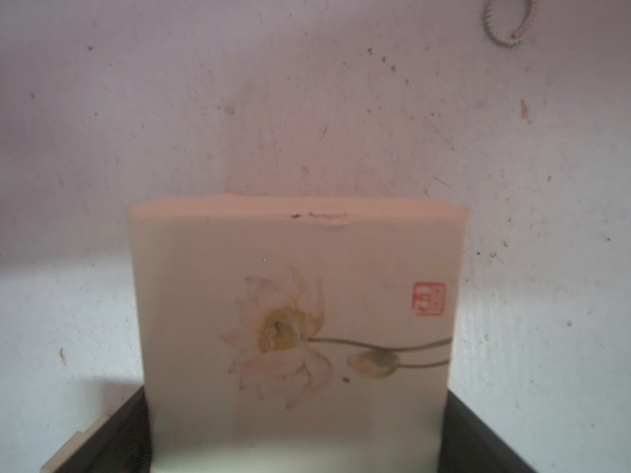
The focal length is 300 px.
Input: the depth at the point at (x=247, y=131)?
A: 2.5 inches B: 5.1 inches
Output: B: 5.1 inches
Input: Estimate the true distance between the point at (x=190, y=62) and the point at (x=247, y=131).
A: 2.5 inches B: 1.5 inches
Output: B: 1.5 inches
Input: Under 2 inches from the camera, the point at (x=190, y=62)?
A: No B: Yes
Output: A: No
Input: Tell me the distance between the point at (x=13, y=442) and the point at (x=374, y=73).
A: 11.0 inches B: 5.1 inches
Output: A: 11.0 inches
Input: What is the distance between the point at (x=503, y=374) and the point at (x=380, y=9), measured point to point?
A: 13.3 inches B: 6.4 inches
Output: B: 6.4 inches
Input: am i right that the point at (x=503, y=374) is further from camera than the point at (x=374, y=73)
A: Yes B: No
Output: A: Yes
